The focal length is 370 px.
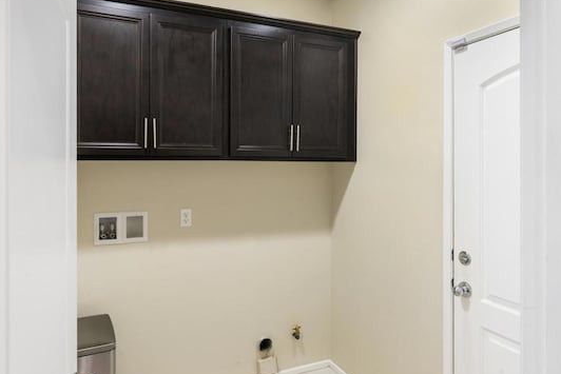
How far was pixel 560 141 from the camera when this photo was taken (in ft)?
1.62

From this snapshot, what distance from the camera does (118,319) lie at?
2176mm

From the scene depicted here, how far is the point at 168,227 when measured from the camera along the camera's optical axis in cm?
228

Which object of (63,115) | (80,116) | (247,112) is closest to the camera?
(63,115)

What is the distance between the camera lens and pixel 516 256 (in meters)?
1.58

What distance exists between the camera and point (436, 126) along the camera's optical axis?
1882mm

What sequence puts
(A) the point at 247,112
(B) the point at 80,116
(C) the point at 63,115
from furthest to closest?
1. (A) the point at 247,112
2. (B) the point at 80,116
3. (C) the point at 63,115

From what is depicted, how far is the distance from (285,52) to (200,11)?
54 cm

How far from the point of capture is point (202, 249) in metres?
2.38

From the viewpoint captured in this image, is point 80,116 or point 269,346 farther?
point 269,346

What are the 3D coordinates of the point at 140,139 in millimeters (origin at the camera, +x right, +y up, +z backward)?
(-722, 245, -1863)

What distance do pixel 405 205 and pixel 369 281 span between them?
587 millimetres

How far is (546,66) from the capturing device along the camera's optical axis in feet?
1.64

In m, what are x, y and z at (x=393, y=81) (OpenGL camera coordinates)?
(0.65, 0.61, -2.13)

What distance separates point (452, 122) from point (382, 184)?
579mm

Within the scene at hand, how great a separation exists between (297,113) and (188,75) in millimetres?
689

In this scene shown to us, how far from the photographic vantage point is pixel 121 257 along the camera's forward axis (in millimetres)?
2173

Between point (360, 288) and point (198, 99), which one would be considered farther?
point (360, 288)

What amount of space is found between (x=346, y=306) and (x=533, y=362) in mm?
2168

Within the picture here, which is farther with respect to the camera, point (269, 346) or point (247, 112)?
point (269, 346)

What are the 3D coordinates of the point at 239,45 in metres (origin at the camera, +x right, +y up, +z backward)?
(-0.23, 0.80, -2.06)

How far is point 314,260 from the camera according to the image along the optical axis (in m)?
2.73

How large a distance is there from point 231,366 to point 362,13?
97.2 inches
